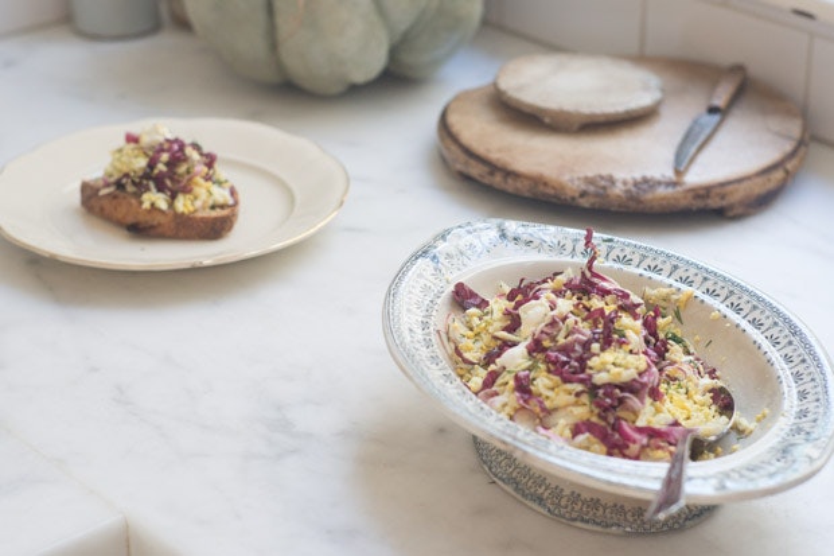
Ignore everything else; how wide is the knife? In m, please.
0.02 m.
Camera-wise, the wooden cutting board at (634, 150) or the egg salad in bowl at (587, 361), which is closer?
(A) the wooden cutting board (B) the egg salad in bowl
B
How long is the egg salad in bowl at (587, 361) physically?
(A) 0.83 m (B) 0.41 m (C) 0.21 m (D) 1.67 m
C
camera to the bowl pedestal base distance pls
(A) 1.22 m (B) 2.03 m
A
Can you estimate how long the toasted bread crust is?
(A) 0.06 m (B) 0.12 m
B
From the camera's point of view, is the toasted bread crust or the metal spoon farther away?
(A) the toasted bread crust (B) the metal spoon
A
